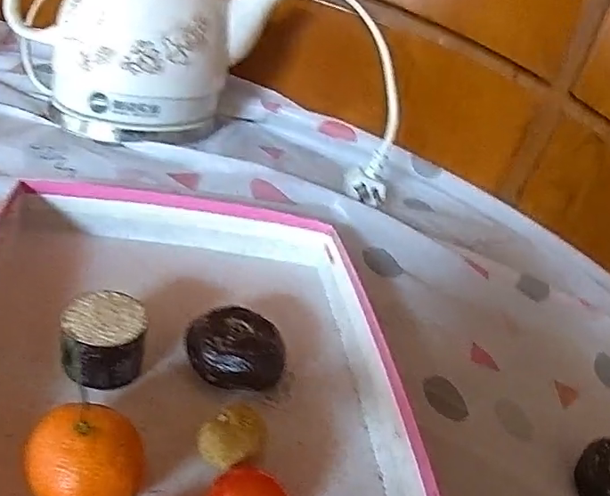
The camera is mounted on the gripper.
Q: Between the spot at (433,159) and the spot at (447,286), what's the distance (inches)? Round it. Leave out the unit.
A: 8
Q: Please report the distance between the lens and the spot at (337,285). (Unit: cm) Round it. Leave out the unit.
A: 31
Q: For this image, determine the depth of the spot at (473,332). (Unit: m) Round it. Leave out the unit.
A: 0.35
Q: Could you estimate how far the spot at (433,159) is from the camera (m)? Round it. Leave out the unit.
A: 0.54
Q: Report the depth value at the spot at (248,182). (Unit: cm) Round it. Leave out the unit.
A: 38
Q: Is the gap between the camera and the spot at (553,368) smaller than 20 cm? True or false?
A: False.
